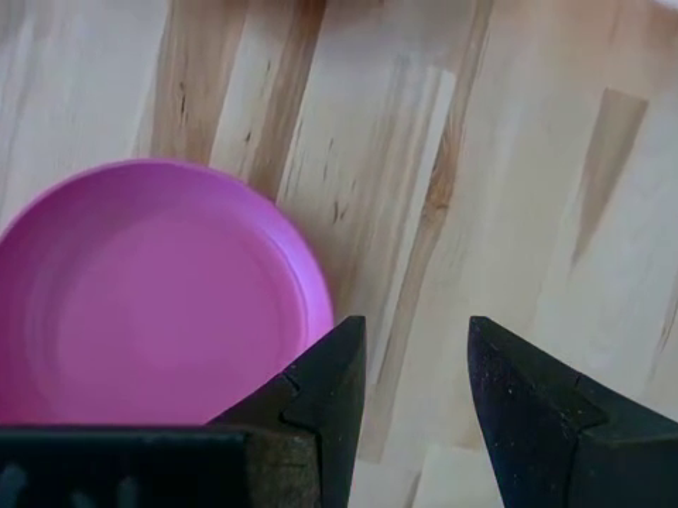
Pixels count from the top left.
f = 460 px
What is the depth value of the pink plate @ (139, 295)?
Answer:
around 28.3 centimetres
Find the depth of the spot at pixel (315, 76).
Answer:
around 28.2 centimetres
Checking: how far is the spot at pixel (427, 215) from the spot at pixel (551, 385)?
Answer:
around 22.2 centimetres
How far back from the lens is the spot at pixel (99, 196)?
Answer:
around 26.7 centimetres
